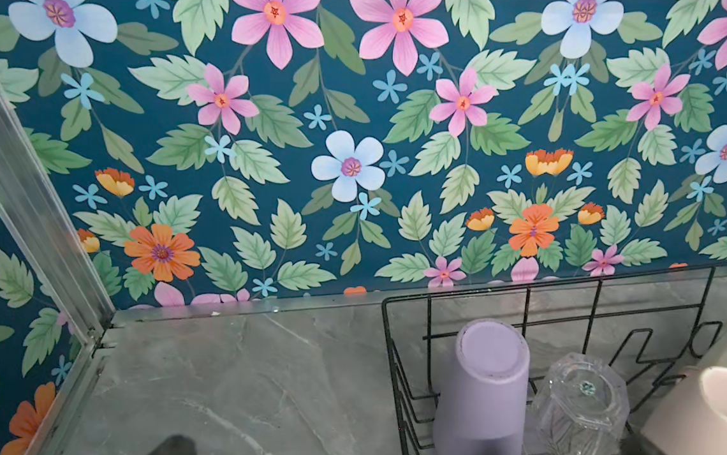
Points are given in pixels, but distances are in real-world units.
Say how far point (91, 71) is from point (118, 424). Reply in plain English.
From point (91, 71) to point (118, 424) it is 341 mm.

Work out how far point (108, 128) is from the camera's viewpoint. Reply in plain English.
From where the picture was taken, point (108, 128) is about 486 mm away.

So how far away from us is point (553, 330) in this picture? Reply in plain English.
As far as I can tell, point (553, 330) is 537 mm from the camera.

